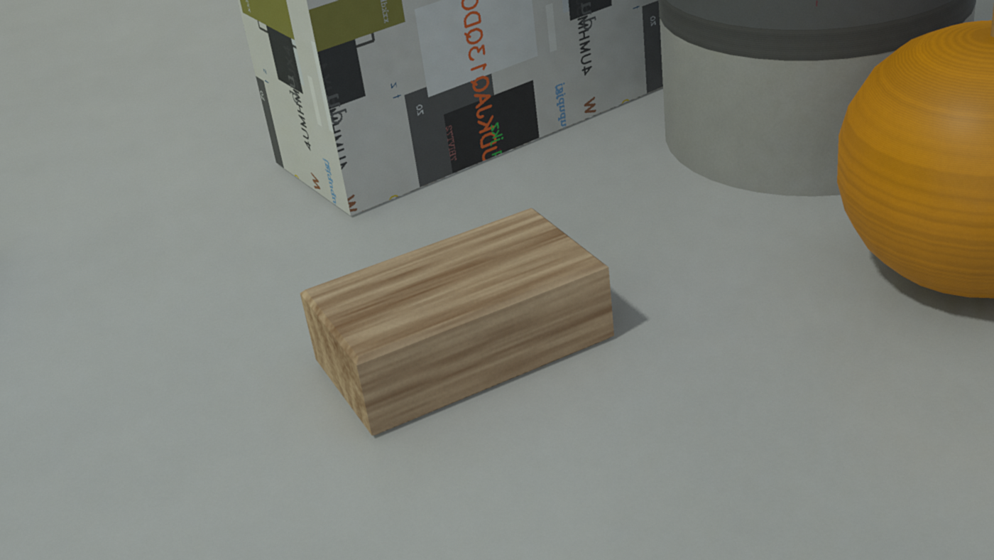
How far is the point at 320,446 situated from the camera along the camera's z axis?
269 millimetres

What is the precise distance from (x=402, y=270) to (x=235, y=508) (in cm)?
6.8

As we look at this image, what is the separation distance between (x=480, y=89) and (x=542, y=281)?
10.9 centimetres

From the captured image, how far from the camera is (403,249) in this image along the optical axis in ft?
1.112

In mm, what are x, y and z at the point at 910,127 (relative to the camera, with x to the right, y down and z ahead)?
(88, -32, 260)

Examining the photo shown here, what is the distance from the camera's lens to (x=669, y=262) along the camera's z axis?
1.039ft

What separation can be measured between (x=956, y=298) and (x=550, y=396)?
100 millimetres

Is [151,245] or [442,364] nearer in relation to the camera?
[442,364]

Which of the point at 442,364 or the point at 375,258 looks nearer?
the point at 442,364

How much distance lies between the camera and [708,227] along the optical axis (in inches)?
12.97

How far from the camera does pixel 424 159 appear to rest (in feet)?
1.197

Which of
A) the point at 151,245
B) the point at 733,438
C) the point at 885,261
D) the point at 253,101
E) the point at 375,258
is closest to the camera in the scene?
the point at 733,438

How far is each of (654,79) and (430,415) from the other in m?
0.177

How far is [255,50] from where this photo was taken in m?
0.370

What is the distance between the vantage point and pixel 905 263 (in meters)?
0.274

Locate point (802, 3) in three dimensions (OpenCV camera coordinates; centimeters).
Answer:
(7.7, -7.0, 30.9)

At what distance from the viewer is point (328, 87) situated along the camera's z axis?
1.105 feet

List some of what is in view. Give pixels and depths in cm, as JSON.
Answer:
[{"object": "block", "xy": [457, 318], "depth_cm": 26.7}]
